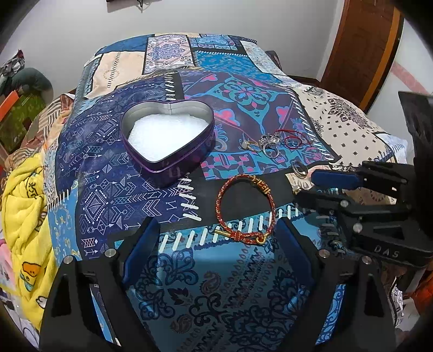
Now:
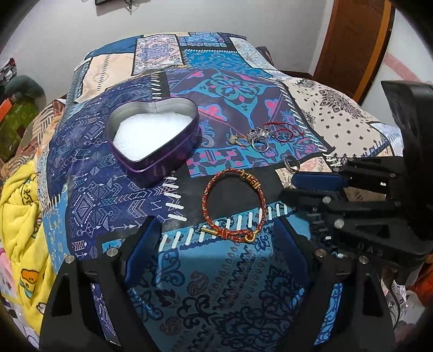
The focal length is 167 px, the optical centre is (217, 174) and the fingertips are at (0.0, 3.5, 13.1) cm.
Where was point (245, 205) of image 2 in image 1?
[256, 209]
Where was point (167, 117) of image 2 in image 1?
[183, 119]
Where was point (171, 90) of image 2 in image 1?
[185, 92]
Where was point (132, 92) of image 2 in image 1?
[146, 92]
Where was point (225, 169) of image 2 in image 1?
[237, 174]
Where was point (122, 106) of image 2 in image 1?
[138, 106]
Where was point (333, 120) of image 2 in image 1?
[340, 129]
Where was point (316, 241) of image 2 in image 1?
[323, 244]
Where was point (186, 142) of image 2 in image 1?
[201, 146]
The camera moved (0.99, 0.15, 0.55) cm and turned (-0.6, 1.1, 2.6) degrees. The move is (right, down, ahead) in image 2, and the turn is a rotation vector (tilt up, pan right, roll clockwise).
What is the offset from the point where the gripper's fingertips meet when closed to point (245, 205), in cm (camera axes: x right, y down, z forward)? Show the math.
Same point in image 1: (256, 209)
Lens distortion: small
Without the rotation = (256, 209) rotated by (0.6, -1.1, -2.6) degrees = (254, 205)
Shift in x = 254 - 245 = 9 px, too small to triangulate
Depth ≈ 13.9 cm
Right of the camera = (x - centre x) · depth / focal length = (245 - 217) · 13.9 / 167 = 2.3 cm
Down from the camera = (y - centre y) · depth / focal length = (205 - 174) · 13.9 / 167 = 2.6 cm
From the fingertips = (right, down, depth) - fingertips = (2.3, 2.6, 13.9) - (0.0, 3.5, 13.1) = (2.3, -0.9, 0.8) cm
Would the fingertips close on that exact spot? maybe
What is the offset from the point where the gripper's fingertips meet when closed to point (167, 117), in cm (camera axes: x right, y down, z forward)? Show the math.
Same point in image 1: (183, 119)
Lens distortion: too large to triangulate
Depth ≈ 16.9 cm
Right of the camera ≈ -5.4 cm
Down from the camera ≈ -6.3 cm
From the fingertips = (right, down, depth) - fingertips = (-5.4, -6.3, 16.9) - (0.0, 3.5, 13.1) = (-5.4, -9.8, 3.8) cm
Would the fingertips close on that exact spot? no
